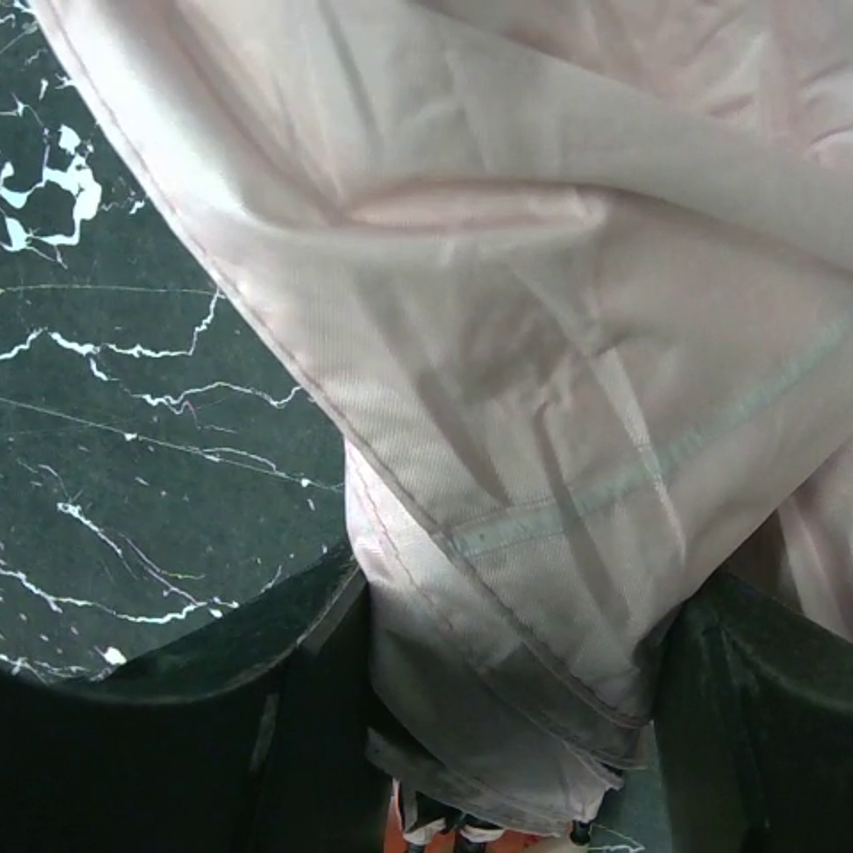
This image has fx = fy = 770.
how far is the pleated pink fabric at (597, 247) off the gripper centerline, left or right? Reply in plain English.
Maybe 0.9 centimeters right.
